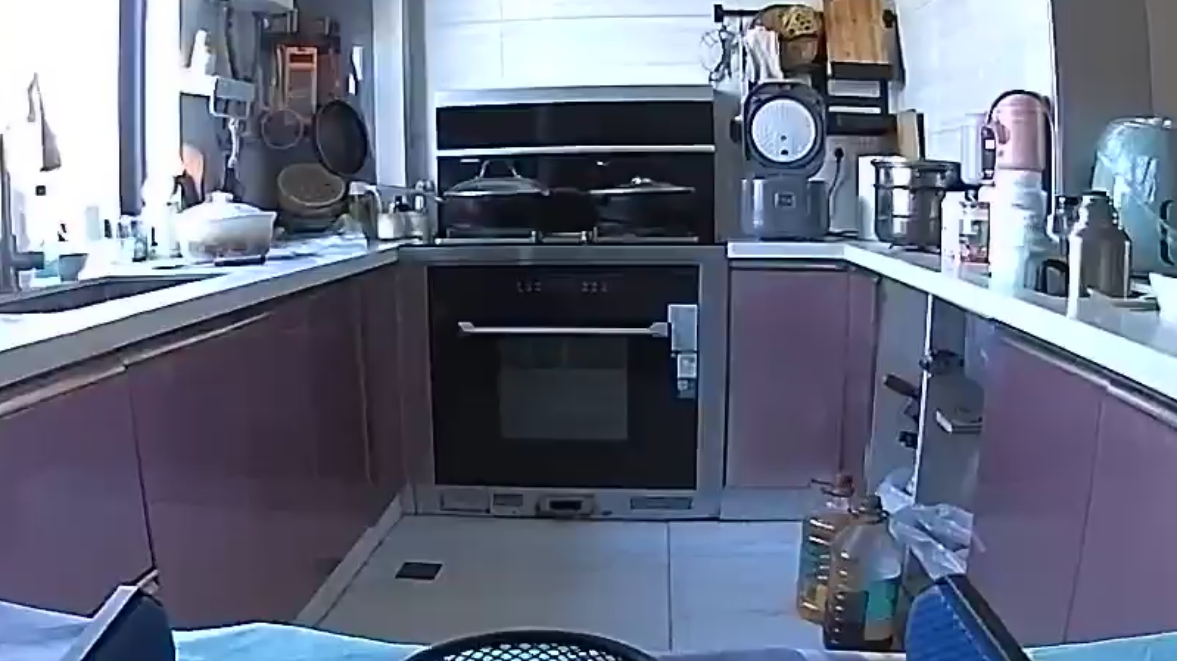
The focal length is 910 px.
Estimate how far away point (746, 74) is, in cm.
272.7
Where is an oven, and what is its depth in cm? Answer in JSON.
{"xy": [573, 364], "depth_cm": 248.6}
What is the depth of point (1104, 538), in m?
0.892
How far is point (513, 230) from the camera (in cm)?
259.6
